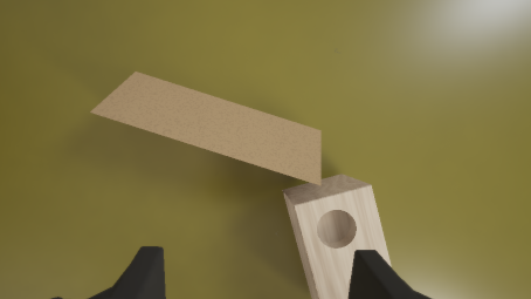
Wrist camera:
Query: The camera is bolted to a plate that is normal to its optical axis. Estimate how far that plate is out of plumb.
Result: 85 degrees
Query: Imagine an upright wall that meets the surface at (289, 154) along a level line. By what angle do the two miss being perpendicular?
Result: 50 degrees
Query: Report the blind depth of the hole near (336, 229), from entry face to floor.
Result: 9 mm
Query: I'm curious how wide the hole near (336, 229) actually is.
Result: 23 mm
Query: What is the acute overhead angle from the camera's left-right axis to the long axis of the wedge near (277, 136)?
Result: 18 degrees
